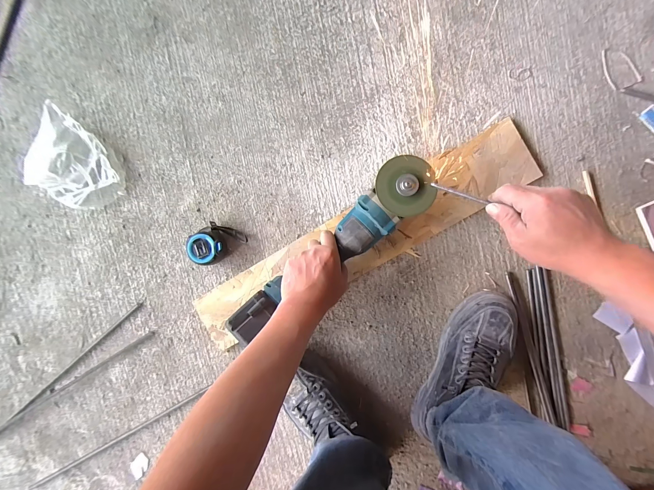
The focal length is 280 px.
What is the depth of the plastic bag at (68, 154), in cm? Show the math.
Edge pixels: (32, 142), (125, 190)
Real span ≈ 18.8 cm
Apparent span = √((125 − 32)² + (190 − 142)²) = 105 px
Depth = focal length × real span / apparent span = 280 × 18.8 / 105 = 50.1 cm
